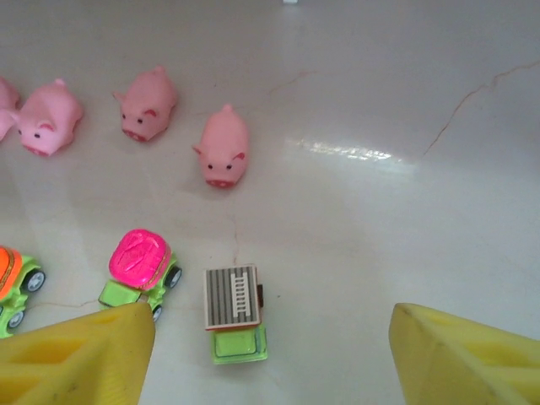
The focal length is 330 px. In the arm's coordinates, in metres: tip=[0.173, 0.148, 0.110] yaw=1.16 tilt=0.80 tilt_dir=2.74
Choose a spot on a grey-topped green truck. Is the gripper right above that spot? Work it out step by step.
Grey-topped green truck: at (234, 305)
Where the gripper would land: (273, 319)
Error right in the picture ~ -0.019 m
Error up in the picture ~ 0.006 m
Picture right, in the arm's axes = (cos(yaw), sin(yaw)) = (cos(1.16), sin(1.16)) = (0.399, 0.917)
Picture up, in the arm's axes = (-sin(yaw), cos(yaw)) = (-0.917, 0.399)
Move = error right * picture right + error up * picture up = -0.019 * (0.399, 0.917) + 0.006 * (-0.917, 0.399) = (-0.013, -0.015) m
Target = tip + move = (0.173, 0.148) + (-0.013, -0.015) = (0.160, 0.133) m
Distance to move = sqrt((-0.013)**2 + (-0.015)**2) = 0.01985 m
Lined up (within 0.02 m)? 0.01985 < 0.02, so yes
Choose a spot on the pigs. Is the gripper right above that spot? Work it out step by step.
Pigs: at (224, 148)
Where the gripper would land: (273, 319)
Error right in the picture ~ -0.029 m
Error up in the picture ~ 0.095 m
Picture right, in the arm's axes = (cos(yaw), sin(yaw)) = (cos(1.16), sin(1.16)) = (0.399, 0.917)
Picture up, in the arm's axes = (-sin(yaw), cos(yaw)) = (-0.917, 0.399)
Move = error right * picture right + error up * picture up = -0.029 * (0.399, 0.917) + 0.095 * (-0.917, 0.399) = (-0.099, 0.011) m
Target = tip + move = (0.173, 0.148) + (-0.099, 0.011) = (0.074, 0.159) m
Distance to move = sqrt((-0.099)**2 + 0.011**2) = 0.100 m
Lined up (within 0.02 m)? 0.100 >= 0.02, so no
